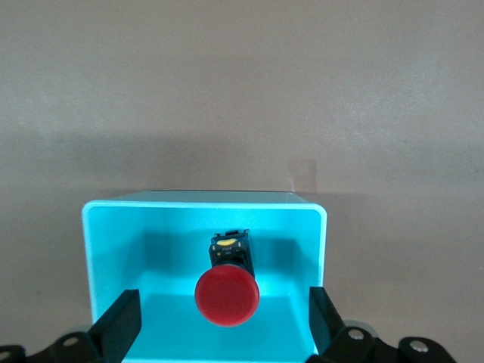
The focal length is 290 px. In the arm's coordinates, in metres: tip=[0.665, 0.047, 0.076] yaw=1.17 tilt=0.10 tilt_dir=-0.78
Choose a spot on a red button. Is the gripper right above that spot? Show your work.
Red button: pixel (226, 293)
Spot straight below the gripper: (226, 292)
Gap right in the picture: about -0.001 m
Gap up in the picture: about -0.001 m
Picture right, in the arm's axes = (cos(yaw), sin(yaw)) = (cos(1.17), sin(1.17)) = (0.390, 0.921)
Picture up, in the arm's axes = (-sin(yaw), cos(yaw)) = (-0.921, 0.390)
Move = gap right * picture right + gap up * picture up = -0.001 * (0.390, 0.921) + (-0.001) * (-0.921, 0.390) = (0.001, -0.001) m
Goal = tip + move = (0.665, 0.047) + (0.001, -0.001) = (0.666, 0.046) m
Distance to move = sqrt(0.001^2 + (-0.001)^2) = 0.001 m
Lined up (within 0.02 m)? 0.001 < 0.02, so yes
